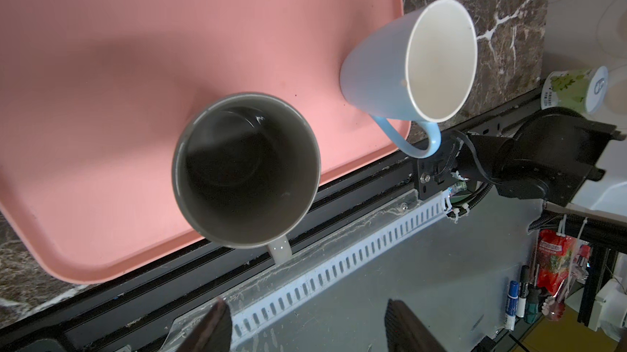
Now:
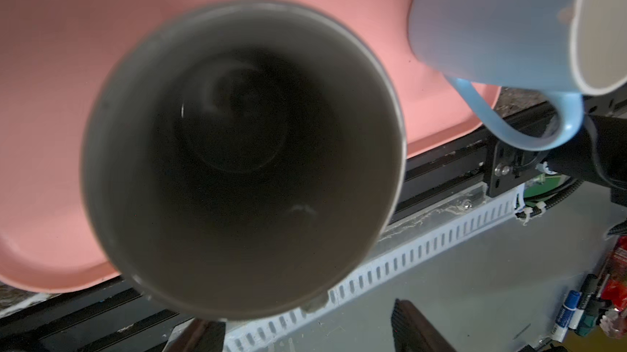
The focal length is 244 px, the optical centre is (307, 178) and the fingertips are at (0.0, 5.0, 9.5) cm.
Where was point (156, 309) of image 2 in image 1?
[159, 305]
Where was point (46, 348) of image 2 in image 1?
[69, 340]
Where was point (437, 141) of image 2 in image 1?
[368, 160]
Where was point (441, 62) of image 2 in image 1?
[361, 106]
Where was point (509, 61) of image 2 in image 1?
[388, 106]
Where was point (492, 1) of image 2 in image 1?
[376, 74]
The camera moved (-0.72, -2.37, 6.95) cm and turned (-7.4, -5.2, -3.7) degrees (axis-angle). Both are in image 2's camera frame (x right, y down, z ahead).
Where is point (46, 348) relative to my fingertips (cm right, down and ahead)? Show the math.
Match in image 1: (69, 340)
Lens distortion: small
Corrected for the turn = (69, 340) rotated by (7.4, 5.2, 3.7) degrees = (115, 275)
Shift in y = 275 − 348 = -73 px
Pixels from centre = 275 − 178 = 97 px
Depth = (focal length × move down − pixels from centre × move ahead) / shift = (244 × (-2.37) − 97 × 6.95) / (-73) = (-578.28 − 674.15) / (-73) = -1252.43 / (-73) = 17.2 cm
Right of the camera ≈ -18.4 cm
Down from the camera ≈ 11.3 cm
Offset = (right, down, depth) − fingertips = (-18.4, 11.3, 17.2) − (0.0, 5.0, 9.5) = (-18.4, 6.3, 7.7) cm
Is that point where the fingertips would close? no
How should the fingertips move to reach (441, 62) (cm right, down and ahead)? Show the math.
Match in image 1: (361, 106)
Lens distortion: small
Corrected for the turn = (361, 106) rotated by (7.4, 5.2, 3.7) degrees = (394, 72)
Shift in x = 394 − 441 = -47 px
Pixels from centre = 394 − 307 = 87 px
Depth = (focal length × move right − pixels from centre × move ahead) / shift = (244 × (-0.72) − 87 × 6.95) / (-47) = (-175.68 − 604.65) / (-47) = -780.33 / (-47) = 16.6 cm
Right of the camera ≈ 9.2 cm
Down from the camera ≈ -7.4 cm
Offset = (right, down, depth) − fingertips = (9.2, -7.4, 16.6) − (0.0, 5.0, 9.5) = (9.2, -12.4, 7.1) cm
Is that point where the fingertips would close? no
